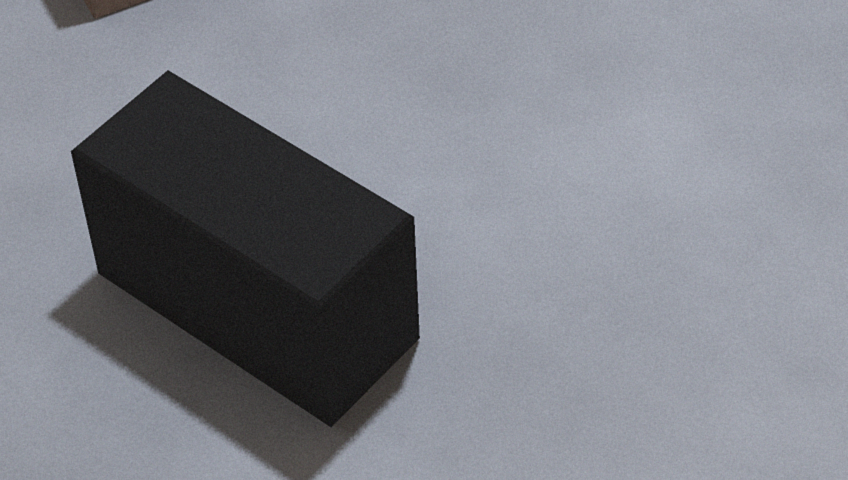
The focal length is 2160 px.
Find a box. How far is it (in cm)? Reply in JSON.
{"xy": [251, 245], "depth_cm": 40.7}
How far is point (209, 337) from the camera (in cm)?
43.7
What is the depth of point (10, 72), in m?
0.494
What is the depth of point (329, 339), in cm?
40.7
